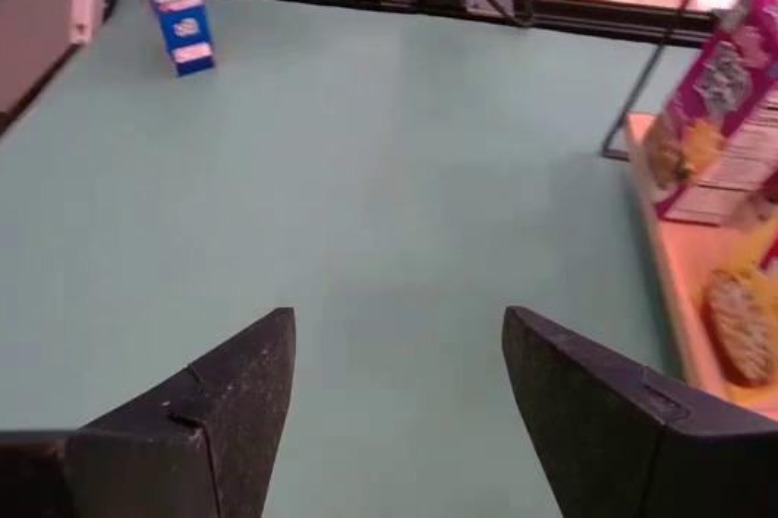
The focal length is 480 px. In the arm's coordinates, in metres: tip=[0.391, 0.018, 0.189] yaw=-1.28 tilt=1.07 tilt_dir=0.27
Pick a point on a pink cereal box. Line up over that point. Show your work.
Pink cereal box: at (752, 103)
Where the gripper would land: (376, 514)
Error right in the picture ≈ 0.197 m
Error up in the picture ≈ 0.166 m
Picture right, in the arm's axes = (cos(yaw), sin(yaw)) = (cos(-1.28), sin(-1.28)) = (0.287, -0.958)
Picture up, in the arm's axes = (-sin(yaw), cos(yaw)) = (0.958, 0.287)
Move = error right · picture right + error up · picture up = 0.197 · (0.287, -0.958) + 0.166 · (0.958, 0.287) = (0.216, -0.141) m
Target = tip + move = (0.391, 0.018) + (0.216, -0.141) = (0.607, -0.123) m
Distance to move = √(0.216² + (-0.141)²) = 0.258 m
Lined up to begin with (within 0.02 m)? 0.258 ≥ 0.02, so no
